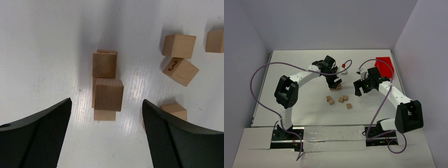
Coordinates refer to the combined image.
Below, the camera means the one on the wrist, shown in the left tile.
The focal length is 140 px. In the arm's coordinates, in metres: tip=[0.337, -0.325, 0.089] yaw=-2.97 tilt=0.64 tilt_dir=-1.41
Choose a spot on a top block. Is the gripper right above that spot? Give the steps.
Top block: pixel (108, 94)
Spot straight below the gripper: (106, 101)
Error right in the image: about 0.003 m
Error up in the image: about 0.008 m
Image right, in the arm's axes = (cos(yaw), sin(yaw)) = (cos(-2.97), sin(-2.97)) = (-0.985, -0.171)
Image up, in the arm's axes = (-sin(yaw), cos(yaw)) = (0.171, -0.985)
Move = error right * image right + error up * image up = 0.003 * (-0.985, -0.171) + 0.008 * (0.171, -0.985) = (-0.002, -0.008) m
New position = tip + move = (0.337, -0.325) + (-0.002, -0.008) = (0.335, -0.333) m
Distance to move = sqrt((-0.002)^2 + (-0.008)^2) = 0.008 m
Lined up (within 0.02 m)? 0.008 < 0.02, so yes
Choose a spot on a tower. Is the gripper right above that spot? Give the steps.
Tower: pixel (107, 87)
Spot straight below the gripper: (106, 101)
Error right in the image: about 0.002 m
Error up in the image: about 0.015 m
Image right, in the arm's axes = (cos(yaw), sin(yaw)) = (cos(-2.97), sin(-2.97)) = (-0.985, -0.171)
Image up, in the arm's axes = (-sin(yaw), cos(yaw)) = (0.171, -0.985)
Move = error right * image right + error up * image up = 0.002 * (-0.985, -0.171) + 0.015 * (0.171, -0.985) = (0.001, -0.015) m
New position = tip + move = (0.337, -0.325) + (0.001, -0.015) = (0.338, -0.340) m
Distance to move = sqrt(0.001^2 + (-0.015)^2) = 0.015 m
Lined up (within 0.02 m)? 0.015 < 0.02, so yes
